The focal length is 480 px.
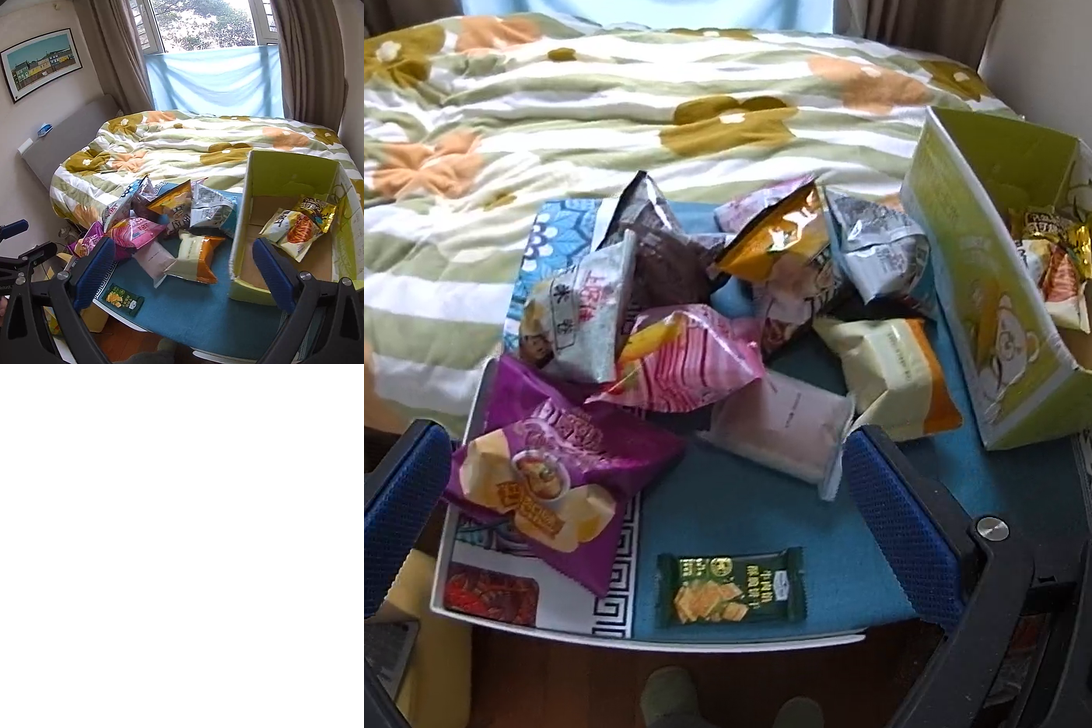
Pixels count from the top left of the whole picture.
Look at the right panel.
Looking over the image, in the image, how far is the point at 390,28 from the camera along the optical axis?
3.023 ft

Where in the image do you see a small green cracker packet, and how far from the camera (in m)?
[731, 587], 0.293 m

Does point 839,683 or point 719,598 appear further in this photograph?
point 839,683

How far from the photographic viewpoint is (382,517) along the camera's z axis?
0.070 metres

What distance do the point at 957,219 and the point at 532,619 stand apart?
0.446 m

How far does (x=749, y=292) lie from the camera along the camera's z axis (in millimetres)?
419

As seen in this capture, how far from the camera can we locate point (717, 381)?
0.962 ft

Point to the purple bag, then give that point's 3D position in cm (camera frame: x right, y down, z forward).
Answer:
(556, 484), at (-9.4, 7.0, 25.4)

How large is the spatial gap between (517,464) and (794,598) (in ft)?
0.640

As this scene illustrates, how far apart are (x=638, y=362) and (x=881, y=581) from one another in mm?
226

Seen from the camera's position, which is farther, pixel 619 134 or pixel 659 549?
pixel 619 134

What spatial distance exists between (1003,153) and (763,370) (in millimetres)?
395

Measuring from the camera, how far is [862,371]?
33.8 cm

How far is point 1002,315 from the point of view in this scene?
319 mm

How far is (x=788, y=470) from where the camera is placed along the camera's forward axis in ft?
1.074

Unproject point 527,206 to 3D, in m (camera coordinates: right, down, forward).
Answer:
(-0.323, -0.251, 0.700)

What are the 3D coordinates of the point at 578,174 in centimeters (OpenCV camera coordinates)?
(-24.9, -31.8, 73.7)

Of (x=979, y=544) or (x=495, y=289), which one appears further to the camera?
(x=495, y=289)

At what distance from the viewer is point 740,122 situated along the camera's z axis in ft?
2.680
